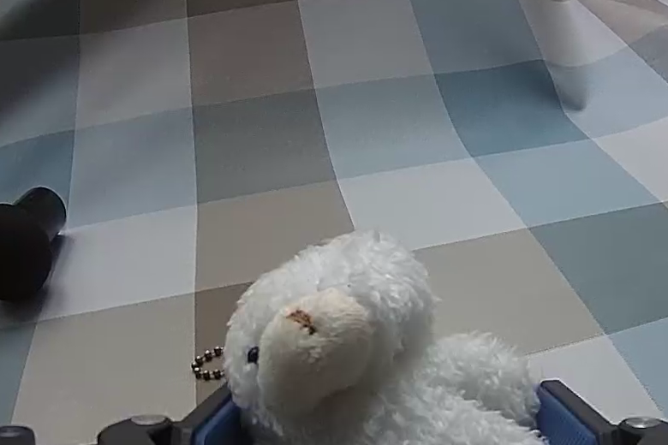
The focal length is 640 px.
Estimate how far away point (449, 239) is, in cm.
23.8
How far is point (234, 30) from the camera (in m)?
0.325
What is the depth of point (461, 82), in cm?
32.6
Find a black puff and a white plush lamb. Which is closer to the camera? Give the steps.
Black puff: pixel (13, 244), depth: about 20.4 cm
White plush lamb: pixel (374, 400), depth: about 11.4 cm
Compare the depths: 11.4 < 20.4
Closer to the camera: white plush lamb
